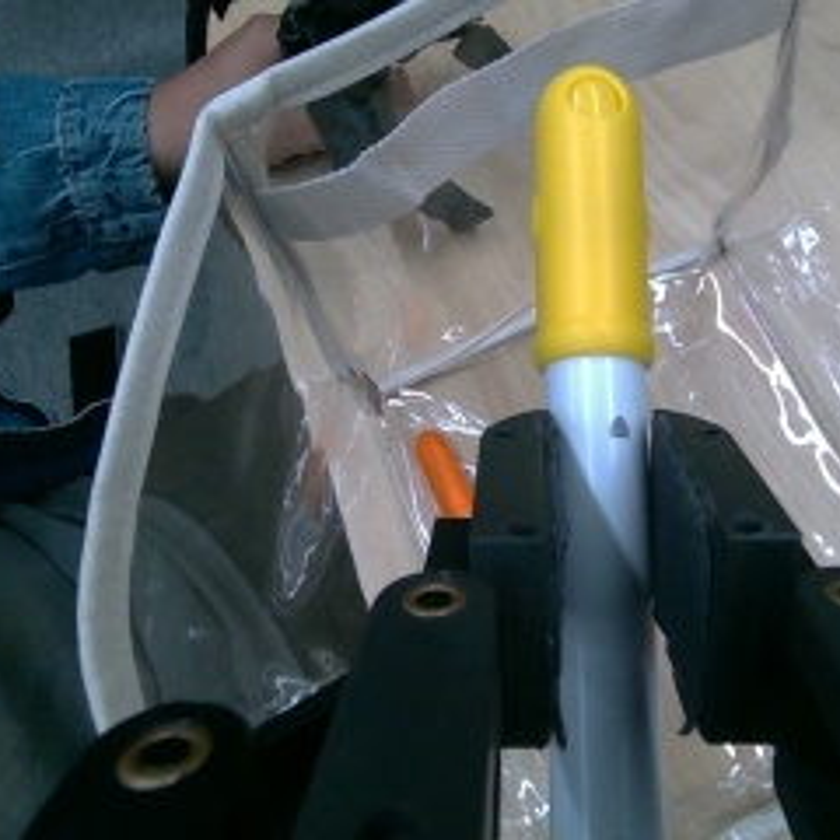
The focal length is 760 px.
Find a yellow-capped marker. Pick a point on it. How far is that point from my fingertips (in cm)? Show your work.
Where the fingertips would meet: pixel (594, 464), depth ≈ 11.2 cm
Yellow-capped marker: pixel (593, 229), depth ≈ 12.5 cm
Ahead = object depth - fingertip depth = 12.5 - 11.2 = 1.3 cm
Right of the fingertips ≈ 0.1 cm
Down from the fingertips ≈ -3.8 cm
Total distance = √(ahead² + right² + down²) = √(1.3² + 0.1² + (-3.8)²) = 4.0 cm
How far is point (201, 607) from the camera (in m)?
0.364
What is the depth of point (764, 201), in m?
0.400
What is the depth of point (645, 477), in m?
0.115
